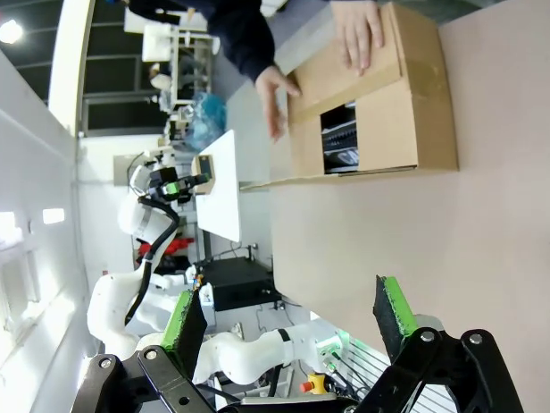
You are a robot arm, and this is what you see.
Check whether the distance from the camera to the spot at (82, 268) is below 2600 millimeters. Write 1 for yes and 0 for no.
0
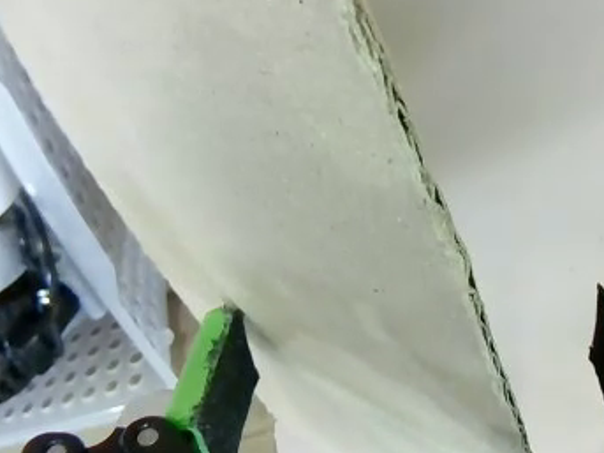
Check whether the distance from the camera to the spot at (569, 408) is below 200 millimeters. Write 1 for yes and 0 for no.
0
